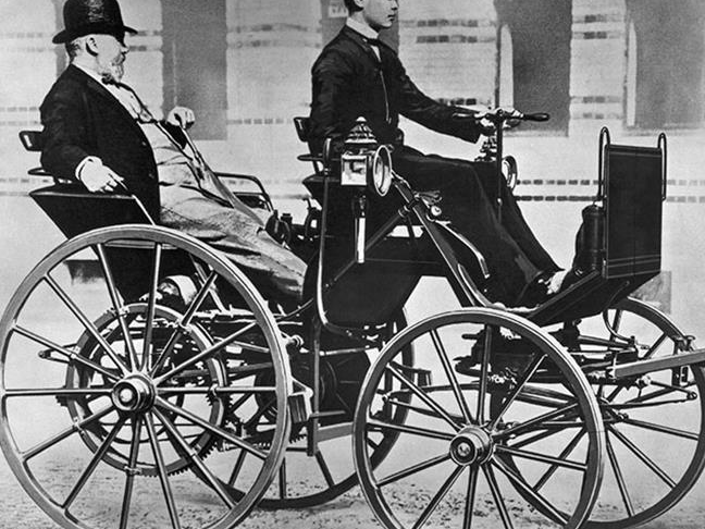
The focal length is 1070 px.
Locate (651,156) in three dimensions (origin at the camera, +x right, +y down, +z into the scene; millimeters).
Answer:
(970, -352, 3477)

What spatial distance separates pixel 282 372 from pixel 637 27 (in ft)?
5.45

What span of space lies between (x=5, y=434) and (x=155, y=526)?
0.62 m

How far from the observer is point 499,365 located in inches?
135

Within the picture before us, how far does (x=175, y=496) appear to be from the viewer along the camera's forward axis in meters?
4.10

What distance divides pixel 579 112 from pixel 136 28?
1.65 meters

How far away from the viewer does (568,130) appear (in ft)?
12.1

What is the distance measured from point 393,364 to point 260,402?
65 cm

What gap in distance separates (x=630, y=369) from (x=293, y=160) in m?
1.41

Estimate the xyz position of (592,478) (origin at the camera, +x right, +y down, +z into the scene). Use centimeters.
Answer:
(70, 62, 311)

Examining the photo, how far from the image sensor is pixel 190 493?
412 cm

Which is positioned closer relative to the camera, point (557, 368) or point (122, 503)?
point (557, 368)

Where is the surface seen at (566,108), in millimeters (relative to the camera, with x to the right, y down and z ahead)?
(733, -536, 3675)

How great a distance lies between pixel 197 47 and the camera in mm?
3945

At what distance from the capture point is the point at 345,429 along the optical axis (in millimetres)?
3675

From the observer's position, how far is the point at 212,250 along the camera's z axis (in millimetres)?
3540

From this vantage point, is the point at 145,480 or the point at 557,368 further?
the point at 145,480

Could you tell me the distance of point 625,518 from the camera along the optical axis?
358 cm

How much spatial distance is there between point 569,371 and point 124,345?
164cm

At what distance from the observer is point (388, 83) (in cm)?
377
